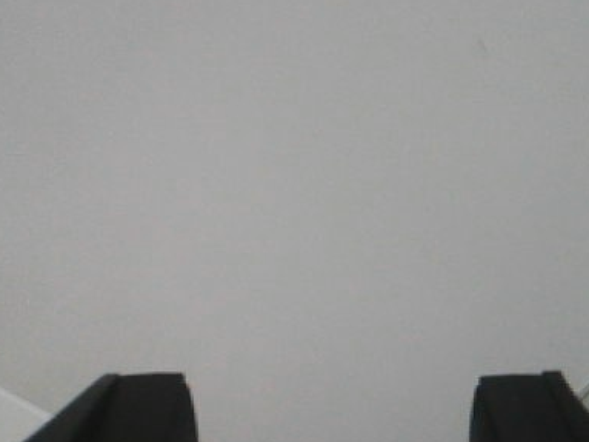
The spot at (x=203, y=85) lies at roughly 54.2cm from the camera.
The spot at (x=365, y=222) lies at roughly 63.0cm from the camera.
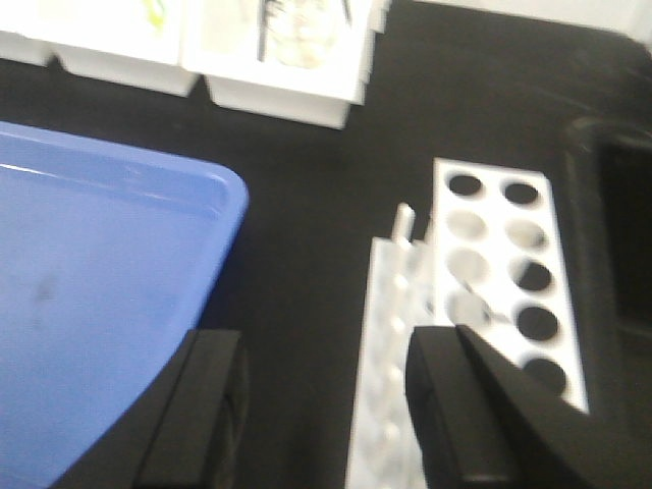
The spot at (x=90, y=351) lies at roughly 33.7cm from the camera.
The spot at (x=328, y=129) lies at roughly 48.6cm from the camera.
